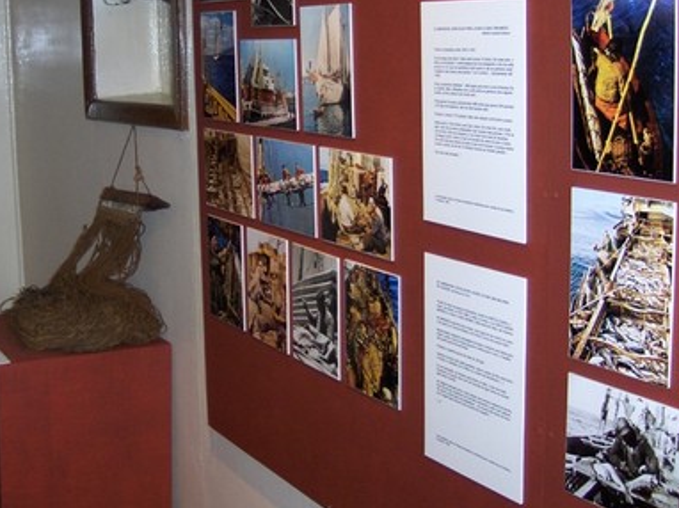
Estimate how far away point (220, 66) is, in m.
2.039
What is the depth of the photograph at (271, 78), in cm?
186.1
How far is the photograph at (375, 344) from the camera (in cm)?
162.2
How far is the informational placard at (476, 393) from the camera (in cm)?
140.3
